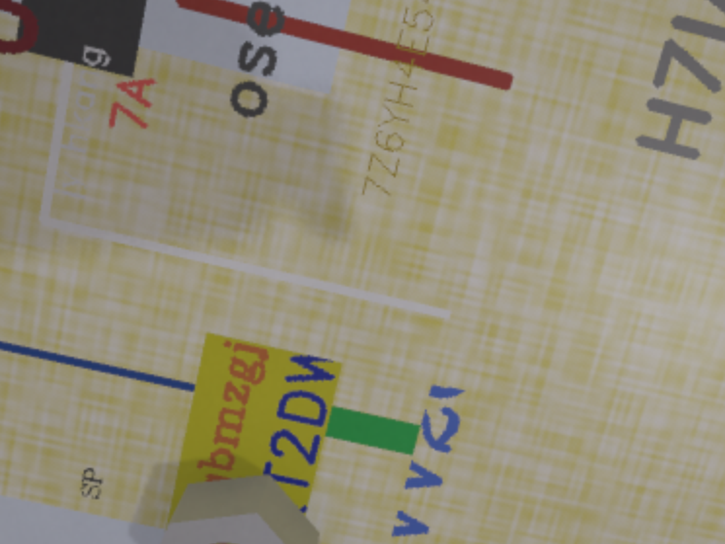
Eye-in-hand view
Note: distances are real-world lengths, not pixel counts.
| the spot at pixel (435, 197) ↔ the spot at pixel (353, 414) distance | 6 cm. |
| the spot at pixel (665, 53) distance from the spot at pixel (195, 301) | 13 cm. |
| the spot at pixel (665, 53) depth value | 21 cm. |
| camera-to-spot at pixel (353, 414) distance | 24 cm. |
